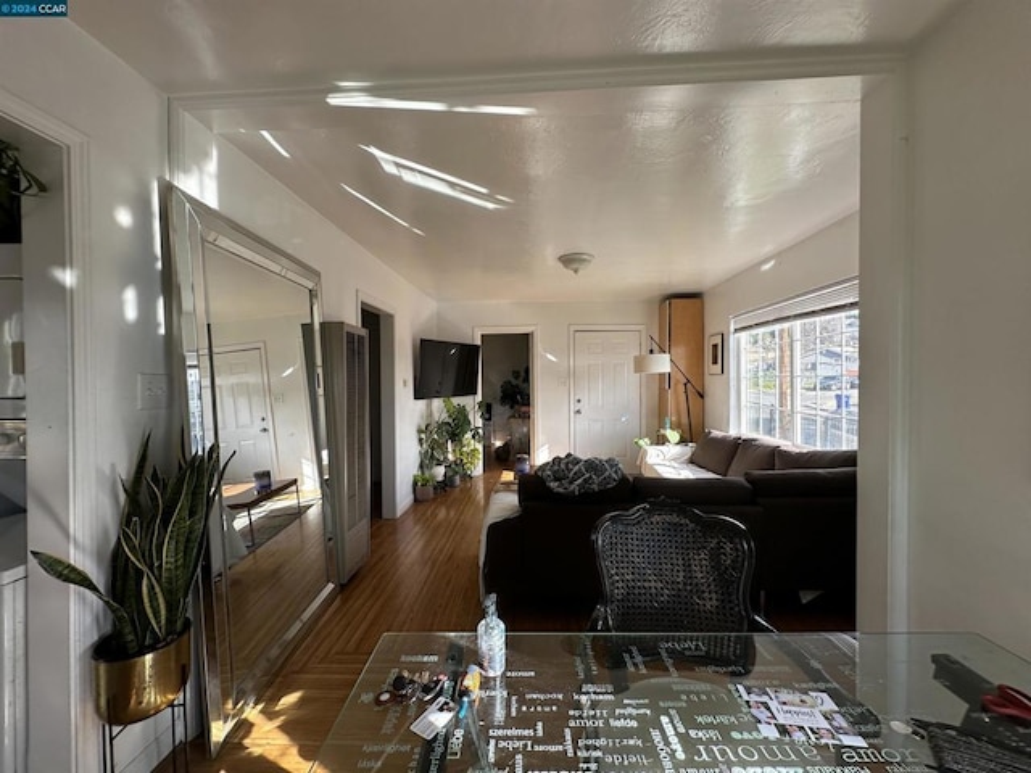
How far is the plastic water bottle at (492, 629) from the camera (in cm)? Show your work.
Edge pixels: (491, 593), (491, 677)
Actual span ≈ 21.1 cm
Span in the image = 677 − 593 = 84 px
Focal length ≈ 430 px
Distance = focal length × actual span / span in the image = 430 × 21.1 / 84 = 108.0 cm
